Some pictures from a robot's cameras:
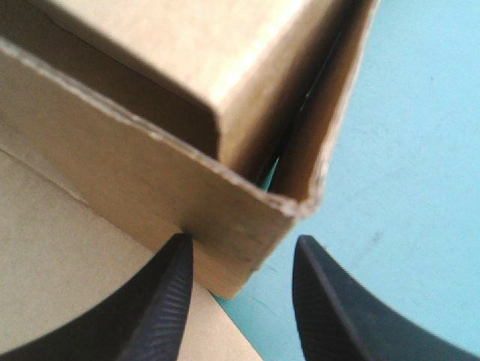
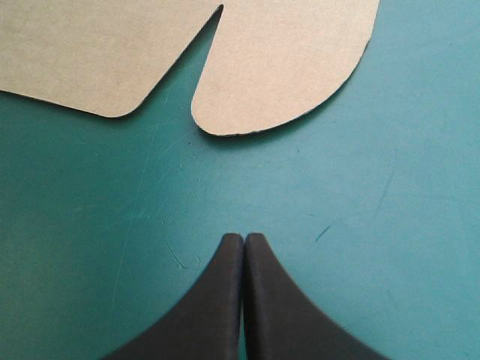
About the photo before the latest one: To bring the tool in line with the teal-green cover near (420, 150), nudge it right.
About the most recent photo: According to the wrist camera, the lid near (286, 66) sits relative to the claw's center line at 4.7 cm up.
